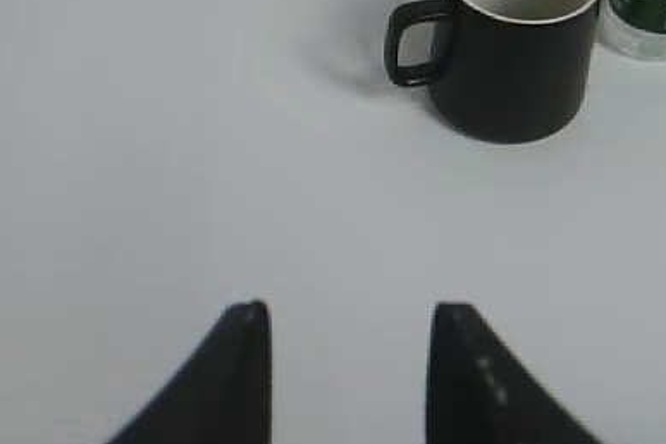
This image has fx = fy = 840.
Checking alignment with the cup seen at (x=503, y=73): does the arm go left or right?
right
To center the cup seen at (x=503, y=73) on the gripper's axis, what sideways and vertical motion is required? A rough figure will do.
right: 3 inches, then down: 2 inches
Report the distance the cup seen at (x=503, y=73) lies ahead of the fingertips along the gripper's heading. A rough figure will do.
13 inches
